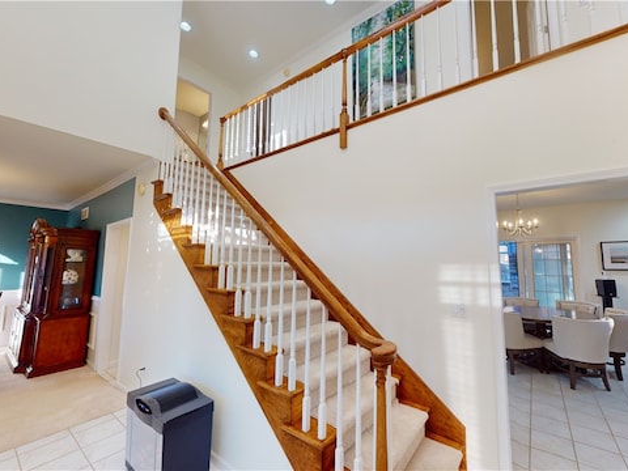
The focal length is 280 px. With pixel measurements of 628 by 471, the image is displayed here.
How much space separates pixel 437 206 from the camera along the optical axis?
219 centimetres

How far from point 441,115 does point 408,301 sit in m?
1.58

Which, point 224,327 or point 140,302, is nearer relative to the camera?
point 224,327

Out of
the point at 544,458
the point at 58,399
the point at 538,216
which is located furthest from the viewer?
the point at 538,216

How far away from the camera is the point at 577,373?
323 cm

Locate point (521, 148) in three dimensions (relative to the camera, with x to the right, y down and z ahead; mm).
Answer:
(1482, -616, 1807)

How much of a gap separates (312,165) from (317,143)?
253 mm

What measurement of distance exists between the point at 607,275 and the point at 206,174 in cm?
724

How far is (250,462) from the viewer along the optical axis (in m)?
1.95

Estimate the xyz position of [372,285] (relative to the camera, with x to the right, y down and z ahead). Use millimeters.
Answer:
(569, 465, 2550)

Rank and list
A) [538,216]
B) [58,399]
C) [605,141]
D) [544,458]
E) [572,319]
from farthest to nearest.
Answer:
[538,216] → [58,399] → [572,319] → [544,458] → [605,141]

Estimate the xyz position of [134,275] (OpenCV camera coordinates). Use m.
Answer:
(-2.09, 0.48, 3.72)

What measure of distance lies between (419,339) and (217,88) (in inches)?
238

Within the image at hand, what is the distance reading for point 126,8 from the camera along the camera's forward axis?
331 centimetres

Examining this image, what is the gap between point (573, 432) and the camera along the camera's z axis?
2.21 meters

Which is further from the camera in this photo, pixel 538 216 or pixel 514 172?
pixel 538 216

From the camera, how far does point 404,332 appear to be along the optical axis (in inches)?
90.4

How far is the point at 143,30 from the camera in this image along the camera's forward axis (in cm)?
343

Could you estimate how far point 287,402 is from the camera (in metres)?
1.71

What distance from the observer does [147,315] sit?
3.32 meters

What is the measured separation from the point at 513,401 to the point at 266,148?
4236 mm

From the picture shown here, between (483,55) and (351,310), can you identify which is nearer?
(351,310)

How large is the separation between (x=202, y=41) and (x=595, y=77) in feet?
18.5
